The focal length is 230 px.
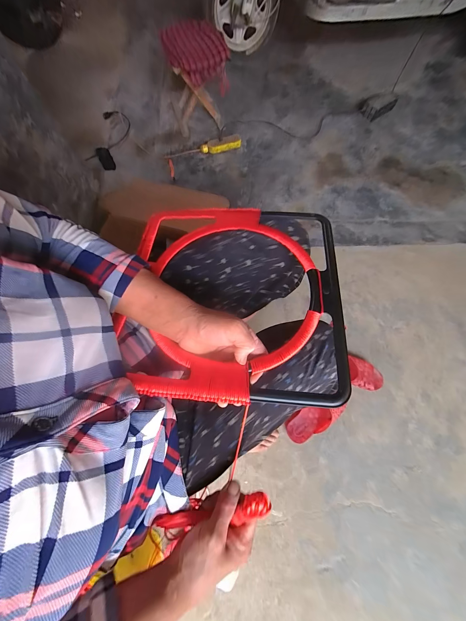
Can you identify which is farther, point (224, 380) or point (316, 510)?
point (316, 510)

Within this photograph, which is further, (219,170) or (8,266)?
(219,170)

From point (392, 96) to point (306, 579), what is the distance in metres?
1.96

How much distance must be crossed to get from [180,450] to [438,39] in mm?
2297

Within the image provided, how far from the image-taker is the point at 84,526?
182 millimetres

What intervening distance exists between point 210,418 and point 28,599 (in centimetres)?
20.3

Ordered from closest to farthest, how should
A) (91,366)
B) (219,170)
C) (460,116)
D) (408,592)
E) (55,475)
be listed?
(55,475)
(91,366)
(408,592)
(219,170)
(460,116)

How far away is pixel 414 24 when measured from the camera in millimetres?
1197

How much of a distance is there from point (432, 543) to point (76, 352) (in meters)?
0.95

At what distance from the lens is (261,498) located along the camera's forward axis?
28.0cm

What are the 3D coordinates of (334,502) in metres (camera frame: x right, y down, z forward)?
(0.276, 0.524, 0.640)

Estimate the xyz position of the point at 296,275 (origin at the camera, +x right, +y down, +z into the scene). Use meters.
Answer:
(0.122, -0.067, 0.449)

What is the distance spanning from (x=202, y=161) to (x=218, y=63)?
13.95 inches

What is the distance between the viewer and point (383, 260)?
87.7cm

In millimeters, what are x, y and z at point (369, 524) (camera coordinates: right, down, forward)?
(366, 575, 631)

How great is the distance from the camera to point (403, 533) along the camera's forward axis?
24.10 inches

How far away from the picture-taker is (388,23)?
117.8 centimetres

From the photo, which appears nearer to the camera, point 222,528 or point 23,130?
point 222,528

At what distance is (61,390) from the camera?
198 mm

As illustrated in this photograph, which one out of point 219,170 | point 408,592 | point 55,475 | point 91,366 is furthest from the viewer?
point 219,170

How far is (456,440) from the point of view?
0.69m

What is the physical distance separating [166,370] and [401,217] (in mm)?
1172

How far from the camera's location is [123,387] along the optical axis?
230mm
